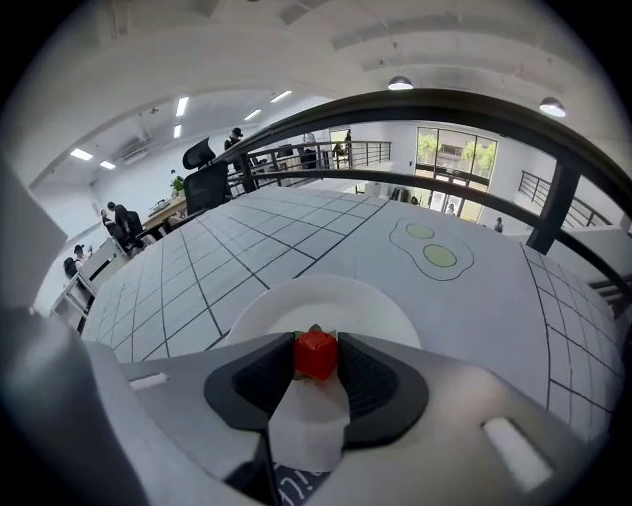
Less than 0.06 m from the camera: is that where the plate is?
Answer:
no
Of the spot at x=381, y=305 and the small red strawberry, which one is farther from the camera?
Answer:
the spot at x=381, y=305
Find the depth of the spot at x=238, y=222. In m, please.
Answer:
0.344 m
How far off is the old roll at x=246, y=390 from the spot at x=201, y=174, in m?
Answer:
can't see any old roll
